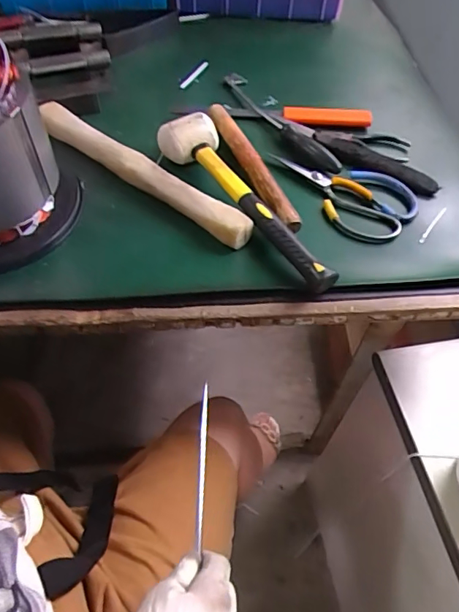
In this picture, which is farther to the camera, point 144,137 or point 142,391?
point 142,391

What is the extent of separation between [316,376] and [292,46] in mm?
835

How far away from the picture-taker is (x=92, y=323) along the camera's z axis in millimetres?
486

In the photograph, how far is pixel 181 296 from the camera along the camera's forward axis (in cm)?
49.6

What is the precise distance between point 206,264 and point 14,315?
20.0cm

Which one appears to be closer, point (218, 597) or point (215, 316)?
point (218, 597)

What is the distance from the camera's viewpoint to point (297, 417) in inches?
51.14

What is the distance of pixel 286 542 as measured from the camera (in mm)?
1104

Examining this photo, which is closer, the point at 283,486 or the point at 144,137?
the point at 144,137

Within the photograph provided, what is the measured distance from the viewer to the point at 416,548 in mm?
670

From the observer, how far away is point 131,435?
1.271 meters

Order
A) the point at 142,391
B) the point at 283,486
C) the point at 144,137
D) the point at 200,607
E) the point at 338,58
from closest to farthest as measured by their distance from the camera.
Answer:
the point at 200,607, the point at 144,137, the point at 338,58, the point at 283,486, the point at 142,391

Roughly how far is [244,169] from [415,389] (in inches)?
13.91

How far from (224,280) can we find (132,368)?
0.925 metres

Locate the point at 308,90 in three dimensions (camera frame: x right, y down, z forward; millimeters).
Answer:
(142, -385, 873)

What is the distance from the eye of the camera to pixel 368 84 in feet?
2.716

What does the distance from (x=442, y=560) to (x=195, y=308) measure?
0.470m

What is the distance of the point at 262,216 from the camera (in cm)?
53.2

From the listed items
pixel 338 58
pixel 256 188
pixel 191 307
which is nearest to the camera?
pixel 191 307

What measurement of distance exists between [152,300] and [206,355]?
927 millimetres

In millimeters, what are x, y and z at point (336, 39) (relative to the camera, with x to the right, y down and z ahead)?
(184, -460, 839)

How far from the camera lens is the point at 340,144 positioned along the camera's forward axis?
26.10 inches

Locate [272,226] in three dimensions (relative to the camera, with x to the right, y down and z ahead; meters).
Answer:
(0.047, -0.086, 0.526)
